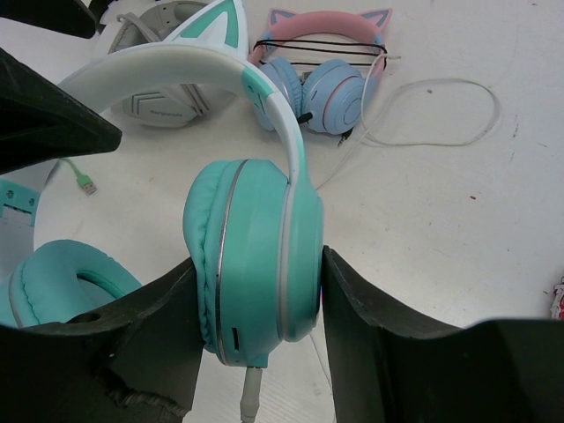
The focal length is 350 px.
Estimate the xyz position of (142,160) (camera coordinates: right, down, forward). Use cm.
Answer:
(-18.6, -7.4, 45.6)

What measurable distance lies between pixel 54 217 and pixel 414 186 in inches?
17.79

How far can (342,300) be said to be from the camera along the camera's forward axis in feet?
0.304

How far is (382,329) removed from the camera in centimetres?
6.3

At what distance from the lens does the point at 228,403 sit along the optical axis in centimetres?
34.2

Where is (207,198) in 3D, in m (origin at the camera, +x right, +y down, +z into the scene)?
(-0.027, -0.007, 0.126)

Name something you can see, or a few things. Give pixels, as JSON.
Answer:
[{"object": "thin white cable", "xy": [250, 397]}]

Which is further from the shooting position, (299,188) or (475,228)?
(475,228)

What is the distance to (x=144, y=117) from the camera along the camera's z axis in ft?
1.381

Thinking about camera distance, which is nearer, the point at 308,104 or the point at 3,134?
the point at 3,134

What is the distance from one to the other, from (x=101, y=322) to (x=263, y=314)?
0.203 ft

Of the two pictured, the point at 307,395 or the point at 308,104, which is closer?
the point at 307,395

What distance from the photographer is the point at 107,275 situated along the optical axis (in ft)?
0.549

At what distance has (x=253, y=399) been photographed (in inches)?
5.25

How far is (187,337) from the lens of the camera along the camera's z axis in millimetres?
101

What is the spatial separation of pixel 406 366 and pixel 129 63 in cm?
20.6

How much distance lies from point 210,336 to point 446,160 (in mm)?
372

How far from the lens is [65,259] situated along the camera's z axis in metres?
0.152
